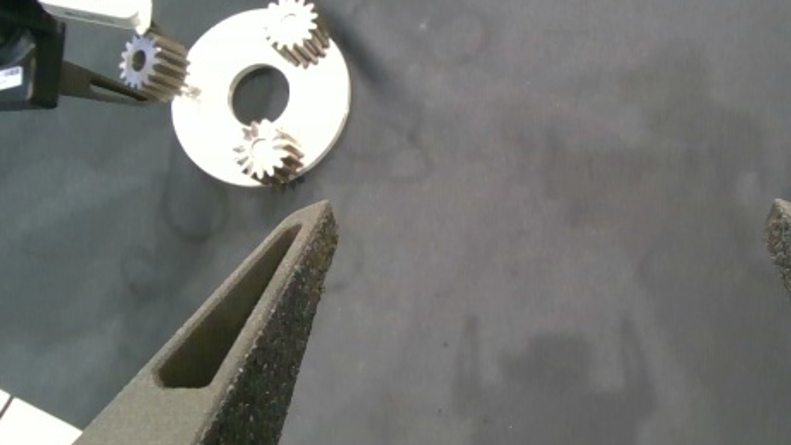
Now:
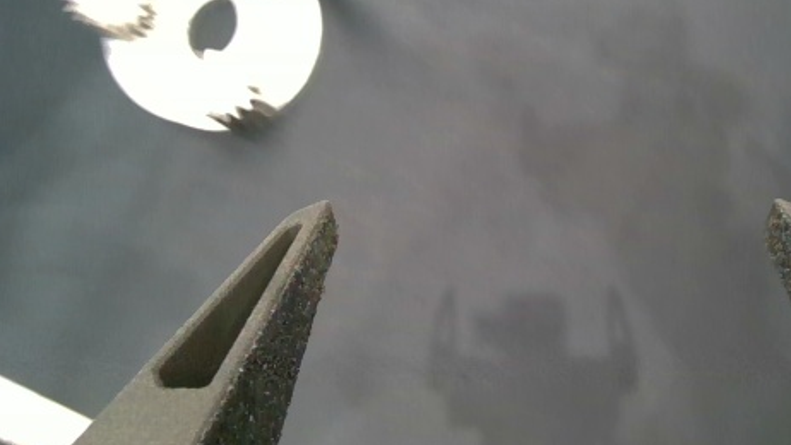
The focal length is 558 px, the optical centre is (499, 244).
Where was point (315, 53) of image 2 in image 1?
[343, 113]
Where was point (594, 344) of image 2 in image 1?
[612, 386]
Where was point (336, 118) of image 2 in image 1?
[365, 174]
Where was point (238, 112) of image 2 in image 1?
[271, 169]
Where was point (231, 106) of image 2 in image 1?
[264, 164]
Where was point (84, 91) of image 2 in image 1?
[135, 152]
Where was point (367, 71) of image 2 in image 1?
[393, 129]
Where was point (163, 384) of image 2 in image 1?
on the gripper
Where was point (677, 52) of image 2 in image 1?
[684, 106]
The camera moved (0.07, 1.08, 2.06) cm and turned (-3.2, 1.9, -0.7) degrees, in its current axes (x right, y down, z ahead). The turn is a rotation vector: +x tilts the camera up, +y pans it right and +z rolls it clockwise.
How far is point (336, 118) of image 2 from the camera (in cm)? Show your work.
Same point in image 1: (365, 174)
Lens distortion: small
With the camera's turn undone = (365, 174) rotated by (3.2, -1.9, 0.7) degrees = (345, 140)
Disparity in y = 140 - 118 = 22 px
Pixels from centre = 140 - 244 = -104 px
Depth = (focal length * move down - pixels from centre * move ahead) / disparity = (558 * 1.08 - (-104) * 2.06) / 22 = (602.64 - (-214.24)) / 22 = 816.88 / 22 = 37.1 cm
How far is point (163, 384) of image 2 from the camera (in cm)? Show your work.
Same point in image 1: it moves with the camera, so can't triangulate
Depth ~ 7.9 cm
